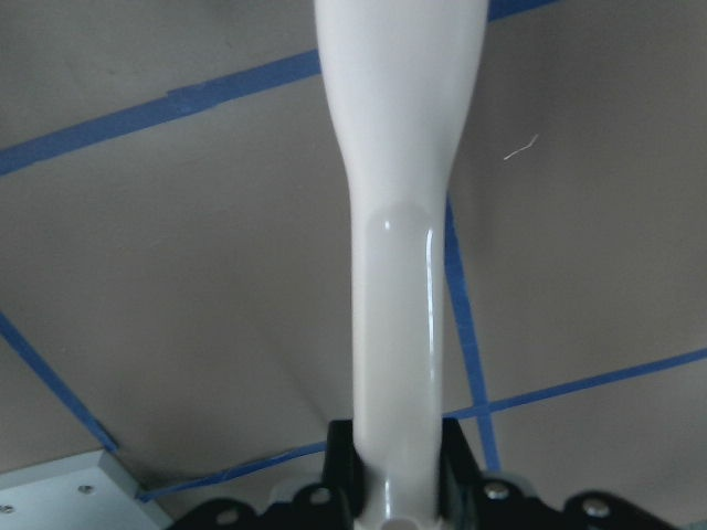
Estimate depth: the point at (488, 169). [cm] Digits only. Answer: 24.7
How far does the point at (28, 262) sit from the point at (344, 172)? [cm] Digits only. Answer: 16.1
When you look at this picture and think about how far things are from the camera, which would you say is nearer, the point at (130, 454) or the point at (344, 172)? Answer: point at (344, 172)
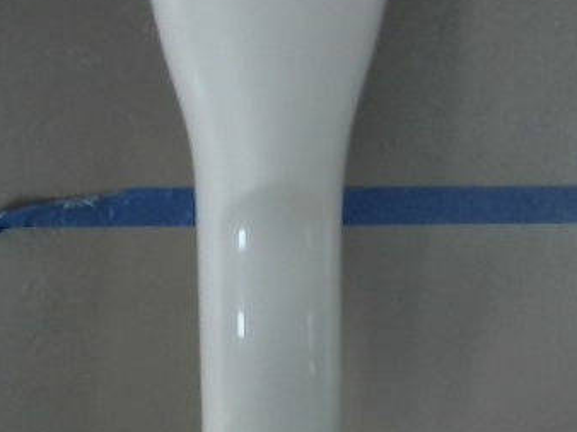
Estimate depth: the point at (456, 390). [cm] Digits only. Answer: 21.9
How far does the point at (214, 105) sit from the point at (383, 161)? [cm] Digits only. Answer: 6.6
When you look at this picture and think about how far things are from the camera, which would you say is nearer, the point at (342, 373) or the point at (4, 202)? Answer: point at (4, 202)
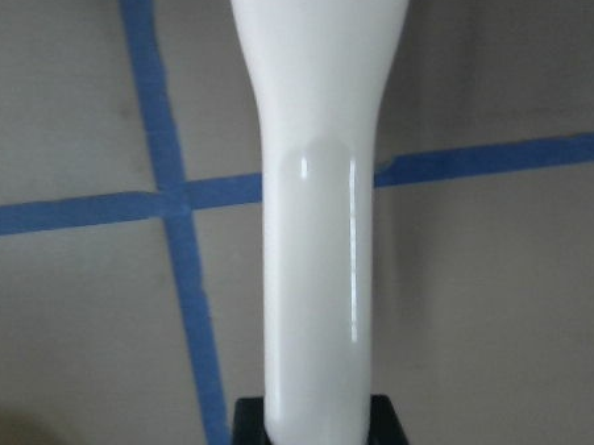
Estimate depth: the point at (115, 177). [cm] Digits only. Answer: 18.8
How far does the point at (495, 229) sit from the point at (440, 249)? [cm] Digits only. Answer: 1.9
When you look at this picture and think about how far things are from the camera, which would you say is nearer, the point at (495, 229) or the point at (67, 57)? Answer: point at (67, 57)
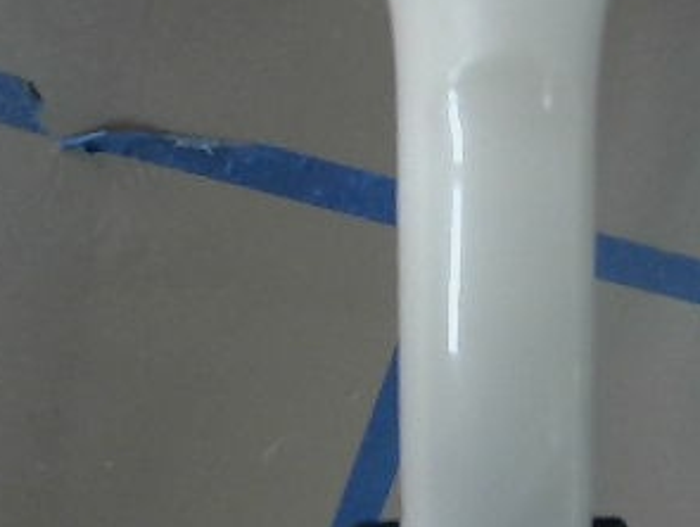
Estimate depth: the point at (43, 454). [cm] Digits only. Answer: 24.1
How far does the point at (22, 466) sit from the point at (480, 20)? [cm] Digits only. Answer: 16.1
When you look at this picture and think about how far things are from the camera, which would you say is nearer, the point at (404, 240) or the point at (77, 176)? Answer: point at (404, 240)
